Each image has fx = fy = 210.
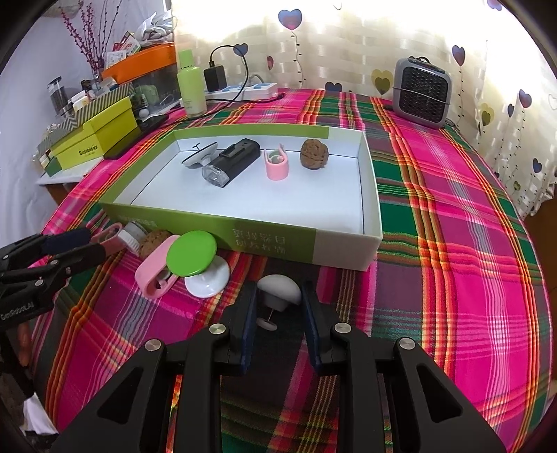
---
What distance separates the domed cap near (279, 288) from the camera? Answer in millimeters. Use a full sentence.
The domed cap near (279, 288) sits 110 mm from the camera.

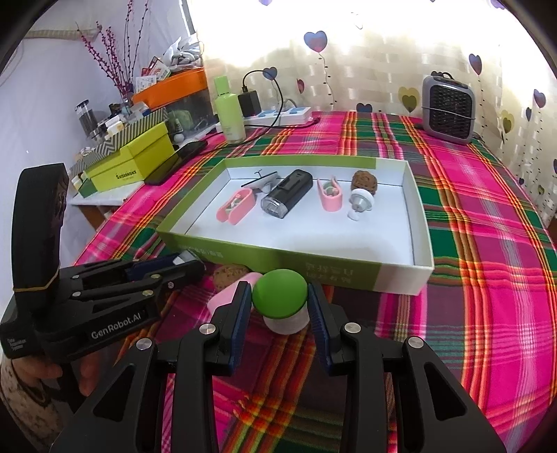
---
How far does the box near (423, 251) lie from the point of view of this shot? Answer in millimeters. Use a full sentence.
The z-distance from the camera to the box near (423, 251) is 130 mm.

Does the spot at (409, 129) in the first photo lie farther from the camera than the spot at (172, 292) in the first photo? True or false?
True.

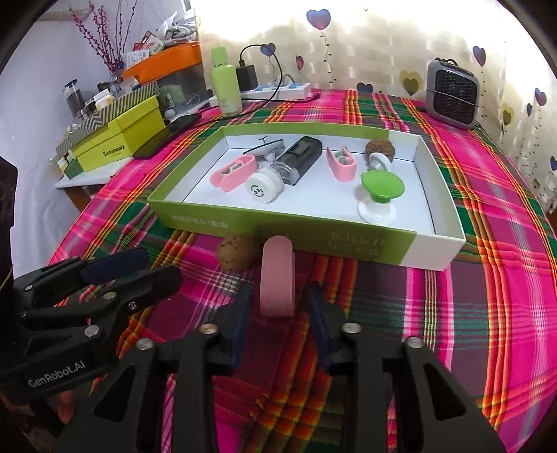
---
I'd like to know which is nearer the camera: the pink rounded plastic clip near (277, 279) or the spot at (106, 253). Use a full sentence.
In this photo, of the pink rounded plastic clip near (277, 279) and the spot at (106, 253), the one closer to the camera is the pink rounded plastic clip near (277, 279).

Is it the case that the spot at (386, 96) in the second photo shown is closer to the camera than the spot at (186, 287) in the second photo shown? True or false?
False.

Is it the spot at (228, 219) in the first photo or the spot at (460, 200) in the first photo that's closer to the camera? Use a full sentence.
Weighing the spot at (228, 219) in the first photo against the spot at (460, 200) in the first photo for camera distance, the nearer is the spot at (228, 219) in the first photo.

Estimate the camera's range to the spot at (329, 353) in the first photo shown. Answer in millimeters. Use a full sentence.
Relative to the camera, the spot at (329, 353) in the first photo shown sits at a depth of 68 mm.

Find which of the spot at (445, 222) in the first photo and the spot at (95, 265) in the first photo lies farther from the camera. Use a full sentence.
Comparing the spot at (95, 265) in the first photo and the spot at (445, 222) in the first photo, the more distant object is the spot at (445, 222) in the first photo.

